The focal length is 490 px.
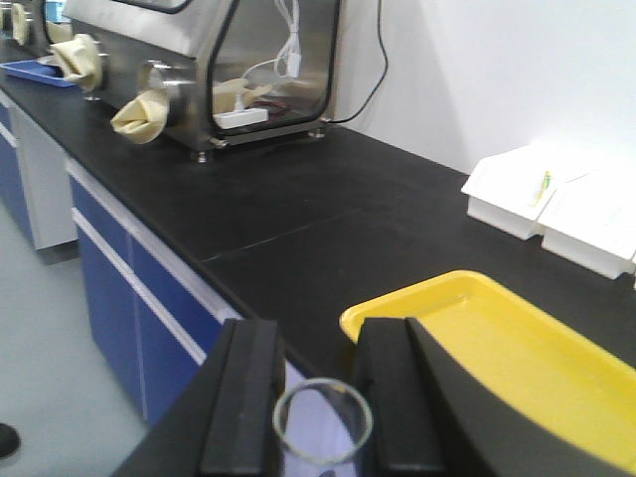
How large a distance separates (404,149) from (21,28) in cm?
158.3

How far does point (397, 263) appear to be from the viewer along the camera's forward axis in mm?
822

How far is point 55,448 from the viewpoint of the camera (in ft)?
4.280

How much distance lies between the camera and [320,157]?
1.259m

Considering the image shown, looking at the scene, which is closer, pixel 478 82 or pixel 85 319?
pixel 478 82

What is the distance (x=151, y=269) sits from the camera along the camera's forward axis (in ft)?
3.302

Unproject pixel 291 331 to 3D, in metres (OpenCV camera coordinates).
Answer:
(-0.036, 0.142, 0.647)

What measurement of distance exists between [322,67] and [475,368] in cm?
93.2

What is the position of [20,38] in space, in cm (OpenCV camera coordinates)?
(-116.4, -72.4, 193.0)

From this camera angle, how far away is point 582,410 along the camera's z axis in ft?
1.851

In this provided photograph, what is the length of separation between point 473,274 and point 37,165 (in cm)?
170.6

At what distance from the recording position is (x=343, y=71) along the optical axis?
146.4 centimetres

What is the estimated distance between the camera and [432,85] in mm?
1250

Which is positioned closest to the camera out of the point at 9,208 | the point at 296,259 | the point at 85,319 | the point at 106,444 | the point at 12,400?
the point at 296,259

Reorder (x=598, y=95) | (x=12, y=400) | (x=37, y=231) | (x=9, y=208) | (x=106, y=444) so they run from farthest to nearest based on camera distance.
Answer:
(x=9, y=208) > (x=37, y=231) > (x=12, y=400) > (x=106, y=444) > (x=598, y=95)

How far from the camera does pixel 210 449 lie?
0.256ft

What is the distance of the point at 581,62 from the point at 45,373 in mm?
1669

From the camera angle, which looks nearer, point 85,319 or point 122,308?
point 122,308

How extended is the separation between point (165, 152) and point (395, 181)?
0.560 m

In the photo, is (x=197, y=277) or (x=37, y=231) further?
(x=37, y=231)

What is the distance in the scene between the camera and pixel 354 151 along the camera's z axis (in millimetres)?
1320

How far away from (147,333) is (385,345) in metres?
1.123

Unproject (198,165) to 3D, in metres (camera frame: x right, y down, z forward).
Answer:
(-0.281, -0.135, 1.146)
